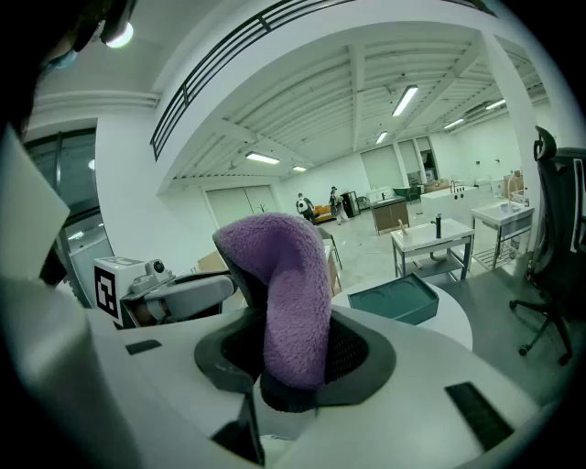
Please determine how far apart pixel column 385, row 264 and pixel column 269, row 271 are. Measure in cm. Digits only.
245.9
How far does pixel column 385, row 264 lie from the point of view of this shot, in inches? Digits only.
78.8
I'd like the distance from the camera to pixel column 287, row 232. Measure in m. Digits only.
0.081
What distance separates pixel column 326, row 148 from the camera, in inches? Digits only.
166.9
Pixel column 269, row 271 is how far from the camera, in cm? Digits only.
8.2
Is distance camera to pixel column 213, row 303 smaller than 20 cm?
yes
